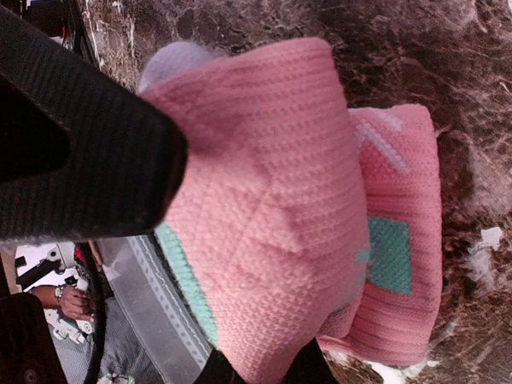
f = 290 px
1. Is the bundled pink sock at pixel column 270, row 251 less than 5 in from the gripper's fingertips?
Yep
